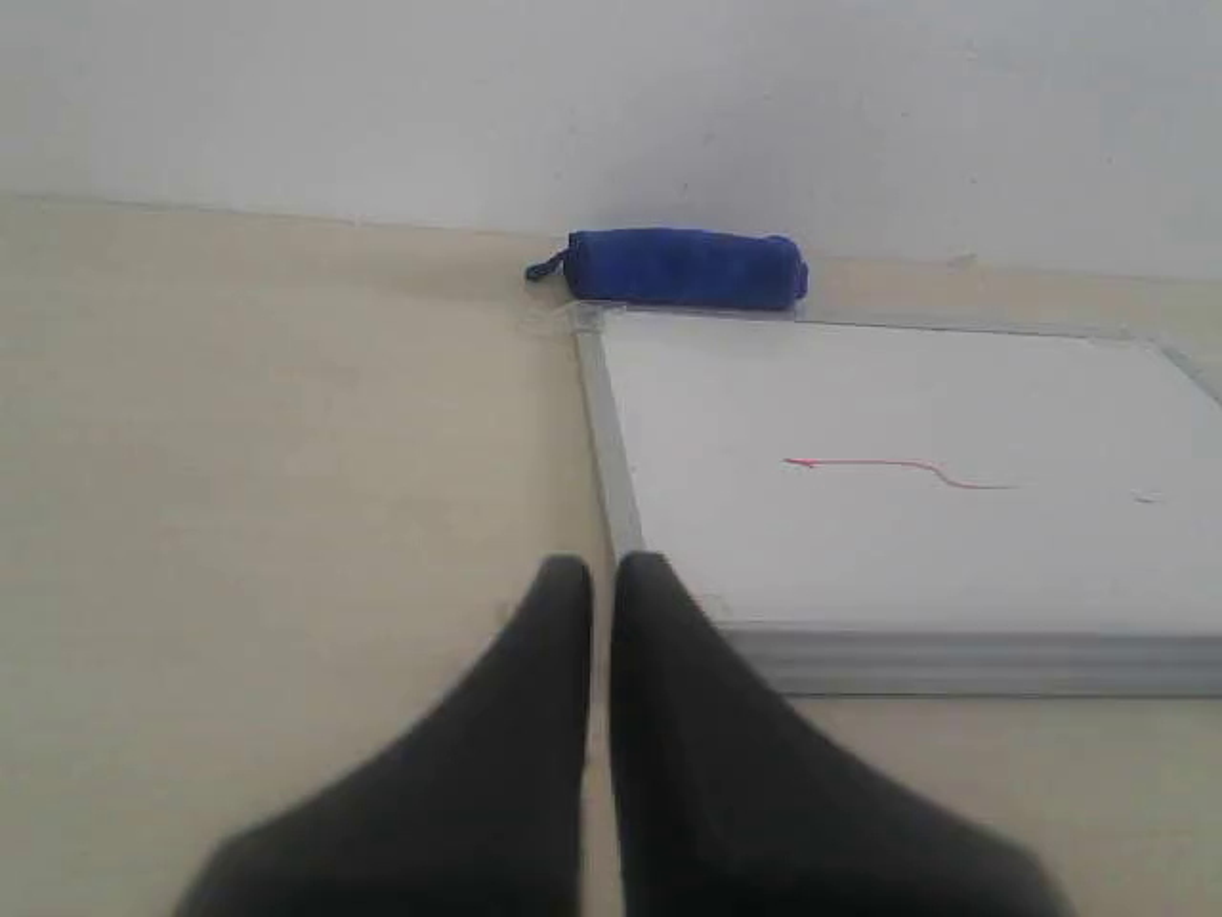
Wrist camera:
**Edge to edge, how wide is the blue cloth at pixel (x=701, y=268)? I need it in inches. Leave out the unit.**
1.8

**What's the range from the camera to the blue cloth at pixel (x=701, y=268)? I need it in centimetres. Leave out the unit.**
57.8

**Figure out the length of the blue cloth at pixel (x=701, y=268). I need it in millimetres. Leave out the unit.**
165

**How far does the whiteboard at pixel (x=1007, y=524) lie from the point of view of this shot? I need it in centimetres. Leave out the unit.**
44.3

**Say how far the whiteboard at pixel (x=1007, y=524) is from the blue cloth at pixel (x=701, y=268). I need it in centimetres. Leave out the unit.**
23.4

